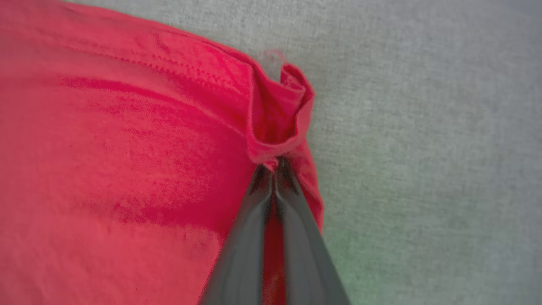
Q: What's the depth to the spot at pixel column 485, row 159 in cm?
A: 9.8 centimetres.
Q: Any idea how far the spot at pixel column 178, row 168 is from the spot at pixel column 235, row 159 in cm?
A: 3.0 centimetres.
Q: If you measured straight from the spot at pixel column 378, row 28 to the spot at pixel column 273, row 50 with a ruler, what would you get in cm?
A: 5.3 centimetres.
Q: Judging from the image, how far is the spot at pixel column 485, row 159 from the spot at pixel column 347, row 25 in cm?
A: 9.7 centimetres.
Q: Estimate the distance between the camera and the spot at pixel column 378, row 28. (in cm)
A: 9.9 centimetres.
